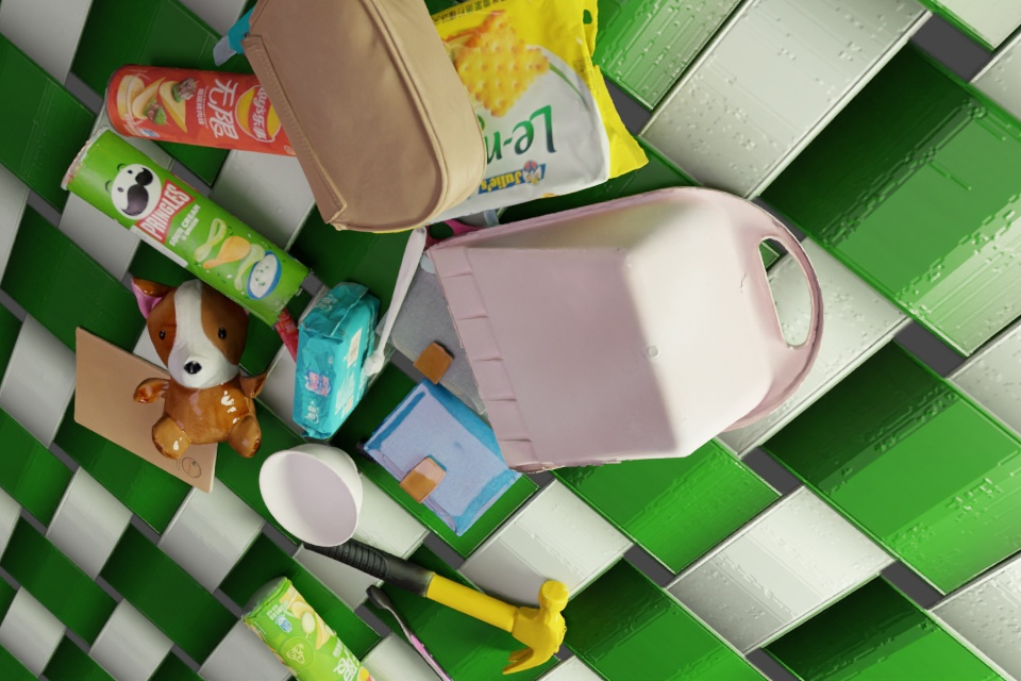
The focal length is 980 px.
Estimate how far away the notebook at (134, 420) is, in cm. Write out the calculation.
Edge pixels: (77, 328), (209, 491)
True size across the line of sight ≈ 24.9 cm
Size in pixels = sqrt((209 - 77)^2 + (491 - 328)^2) = 210 px
Depth = focal length * true size / size in pixels = 980 * 24.9 / 210 = 116.2 cm
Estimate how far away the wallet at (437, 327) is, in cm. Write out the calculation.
Edge pixels: (423, 256), (481, 416)
True size across the line of sight ≈ 15.6 cm
Size in pixels = sqrt((481 - 423)^2 + (416 - 256)^2) = 170 px
Depth = focal length * true size / size in pixels = 980 * 15.6 / 170 = 89.9 cm
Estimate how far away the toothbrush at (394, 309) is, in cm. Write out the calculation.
Edge pixels: (423, 226), (368, 379)
True size across the line of sight ≈ 14.6 cm
Size in pixels = sqrt((423 - 368)^2 + (379 - 226)^2) = 163 px
Depth = focal length * true size / size in pixels = 980 * 14.6 / 163 = 87.8 cm
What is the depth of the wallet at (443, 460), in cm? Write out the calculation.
Edge pixels: (394, 408), (494, 504)
True size across the line of sight ≈ 13.4 cm
Size in pixels = sqrt((494 - 394)^2 + (504 - 408)^2) = 139 px
Depth = focal length * true size / size in pixels = 980 * 13.4 / 139 = 94.5 cm
